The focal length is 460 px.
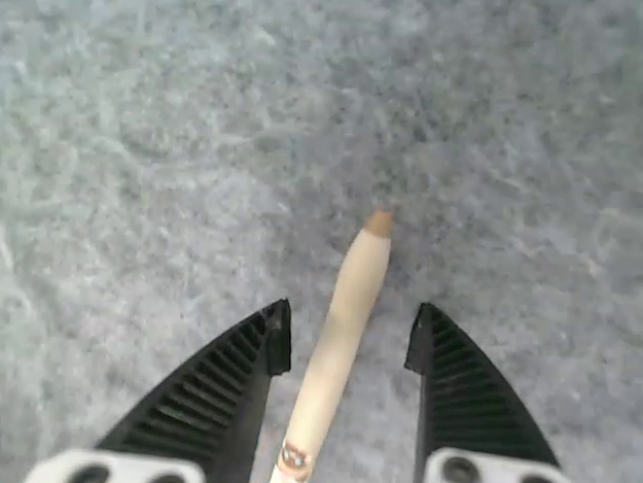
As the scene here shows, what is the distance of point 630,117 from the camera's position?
108 mm

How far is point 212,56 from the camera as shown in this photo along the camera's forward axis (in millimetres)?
120

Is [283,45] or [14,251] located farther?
[14,251]

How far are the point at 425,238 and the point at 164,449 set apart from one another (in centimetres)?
7.6

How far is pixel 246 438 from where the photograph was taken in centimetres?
9.8

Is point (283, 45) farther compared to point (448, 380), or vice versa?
point (283, 45)

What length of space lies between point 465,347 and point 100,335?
0.10 metres

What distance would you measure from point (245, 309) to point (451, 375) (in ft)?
0.20

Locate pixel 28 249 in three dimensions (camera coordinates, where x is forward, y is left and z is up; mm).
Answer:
(139, 86, -2)

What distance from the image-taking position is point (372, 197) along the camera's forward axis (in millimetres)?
120

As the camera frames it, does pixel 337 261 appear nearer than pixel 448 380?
No

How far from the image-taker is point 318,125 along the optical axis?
4.68 inches

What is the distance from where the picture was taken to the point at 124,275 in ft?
0.44

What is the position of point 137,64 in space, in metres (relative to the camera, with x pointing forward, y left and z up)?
(0.124, 0.049, 0.047)

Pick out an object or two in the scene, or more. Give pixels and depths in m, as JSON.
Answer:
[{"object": "cream wooden pencil", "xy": [358, 263], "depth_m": 0.122}]

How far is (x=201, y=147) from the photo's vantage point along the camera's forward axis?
0.12 metres

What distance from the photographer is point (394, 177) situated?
11.8cm

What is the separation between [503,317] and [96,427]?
12.6cm
